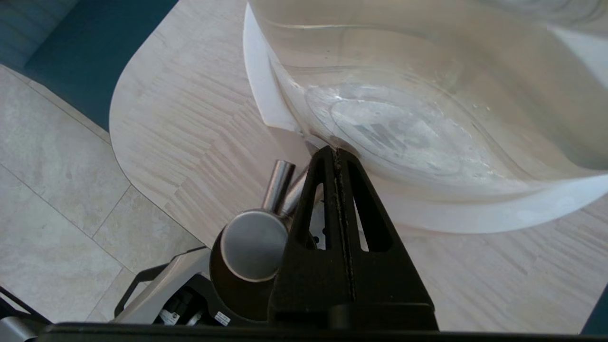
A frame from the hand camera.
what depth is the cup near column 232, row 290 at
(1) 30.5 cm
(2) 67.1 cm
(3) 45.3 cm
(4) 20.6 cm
4

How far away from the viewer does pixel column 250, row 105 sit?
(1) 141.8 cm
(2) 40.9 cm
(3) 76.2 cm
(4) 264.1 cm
2

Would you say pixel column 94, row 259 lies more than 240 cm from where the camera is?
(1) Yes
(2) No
2

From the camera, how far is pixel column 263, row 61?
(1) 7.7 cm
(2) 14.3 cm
2

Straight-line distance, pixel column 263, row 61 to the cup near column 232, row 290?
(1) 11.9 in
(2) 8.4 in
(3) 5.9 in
3

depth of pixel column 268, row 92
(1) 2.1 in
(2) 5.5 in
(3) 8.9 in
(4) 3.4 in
2

